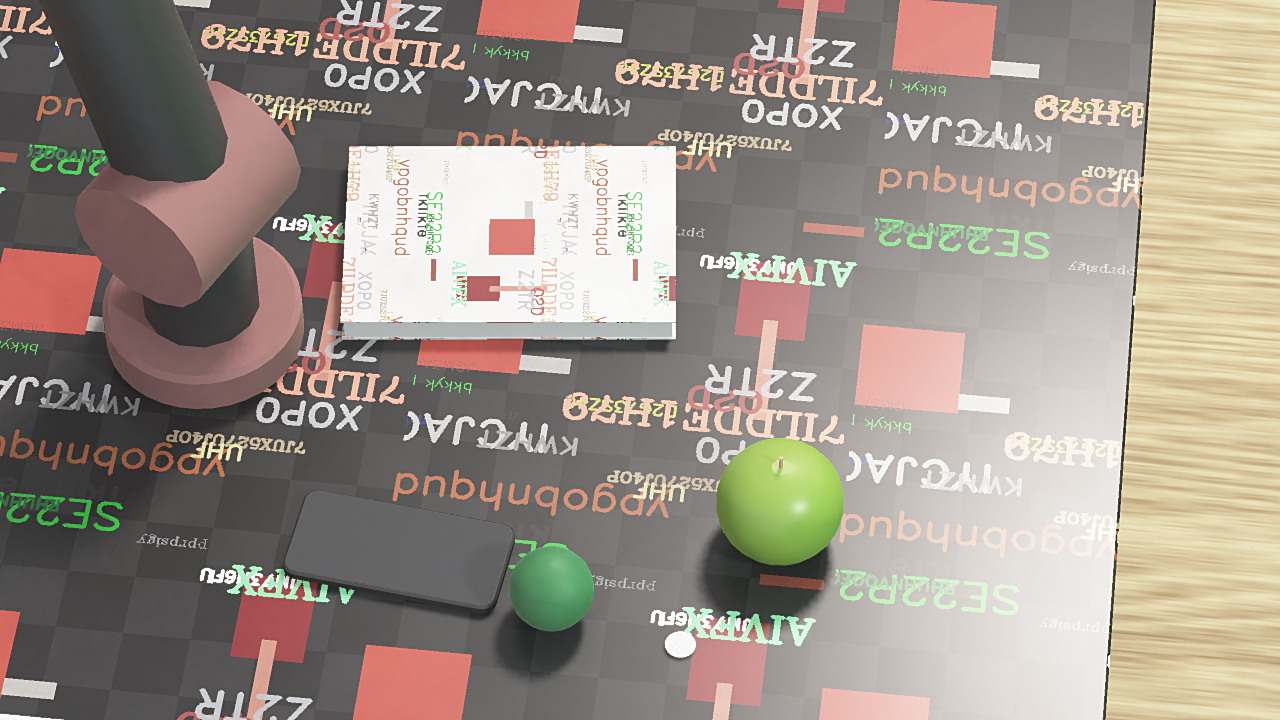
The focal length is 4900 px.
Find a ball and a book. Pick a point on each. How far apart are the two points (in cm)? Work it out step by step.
Ball: at (551, 588), depth ~ 310.5 cm
Book: at (510, 243), depth ~ 331.3 cm
Gap in the image plane ~ 22.6 cm
Depth gap = 331.3 - 310.5 = 20.8 cm
Distance = sqrt(gap in the image plane**2 + depth gap**2) = sqrt(22.6**2 + 20.8**2) = 30.7 cm
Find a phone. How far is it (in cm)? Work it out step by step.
Location: (399, 551)
Edges: (293, 531), (505, 571)
Apparent size = sqrt((505 - 293)**2 + (571 - 531)**2) = 216 px
Physical size ~ 14.1 cm
Distance from the camera = focal length * physical size / apparent size = 4900 * 14.1 / 216 = 319.9 cm
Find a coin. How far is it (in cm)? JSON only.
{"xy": [680, 645], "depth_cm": 313.6}
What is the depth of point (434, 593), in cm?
315.3
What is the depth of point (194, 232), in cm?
311.4
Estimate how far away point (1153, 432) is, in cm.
399.9
